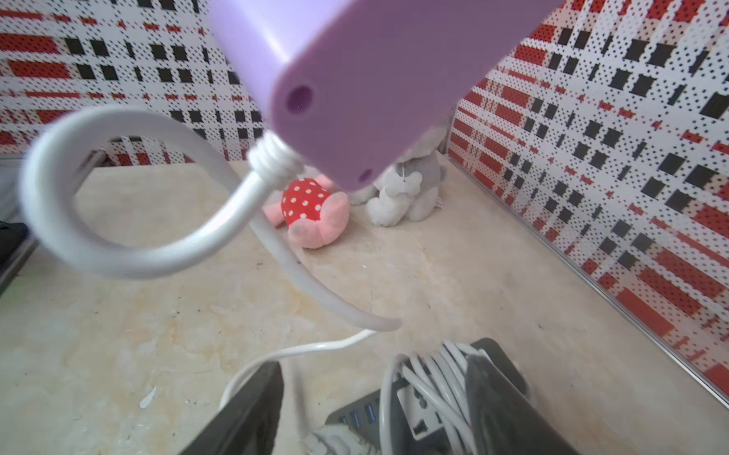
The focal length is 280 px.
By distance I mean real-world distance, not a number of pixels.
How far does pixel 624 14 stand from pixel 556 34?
9.7 centimetres

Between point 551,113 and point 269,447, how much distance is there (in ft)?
1.95

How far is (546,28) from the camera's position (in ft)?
1.53

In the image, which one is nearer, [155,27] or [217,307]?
[217,307]

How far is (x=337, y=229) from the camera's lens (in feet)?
1.28

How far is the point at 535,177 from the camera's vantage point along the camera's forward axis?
0.53m

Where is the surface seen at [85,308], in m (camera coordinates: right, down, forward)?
(-0.294, 0.080, 0.298)

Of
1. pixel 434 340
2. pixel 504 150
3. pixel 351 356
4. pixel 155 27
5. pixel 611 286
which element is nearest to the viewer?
pixel 351 356

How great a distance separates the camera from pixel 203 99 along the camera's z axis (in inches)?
21.17

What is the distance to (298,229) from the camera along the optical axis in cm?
35.8

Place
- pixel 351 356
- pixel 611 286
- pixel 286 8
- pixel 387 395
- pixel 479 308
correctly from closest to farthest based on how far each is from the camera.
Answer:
pixel 286 8 < pixel 387 395 < pixel 351 356 < pixel 479 308 < pixel 611 286

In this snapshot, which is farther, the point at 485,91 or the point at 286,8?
the point at 485,91

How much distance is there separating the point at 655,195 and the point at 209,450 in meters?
0.54

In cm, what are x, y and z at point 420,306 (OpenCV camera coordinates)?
(7.2, 9.3, 34.7)

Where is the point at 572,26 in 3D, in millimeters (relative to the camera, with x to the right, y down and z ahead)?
(331, -298, 428)

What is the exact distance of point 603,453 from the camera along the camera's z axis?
0.25 m

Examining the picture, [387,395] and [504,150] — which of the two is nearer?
[387,395]

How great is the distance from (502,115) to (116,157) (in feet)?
2.57

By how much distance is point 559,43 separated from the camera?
1.480 ft

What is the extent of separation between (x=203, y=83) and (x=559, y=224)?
0.71m

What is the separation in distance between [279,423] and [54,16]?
61.7 centimetres

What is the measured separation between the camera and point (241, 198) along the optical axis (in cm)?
7.5

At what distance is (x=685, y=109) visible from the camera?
1.073 ft
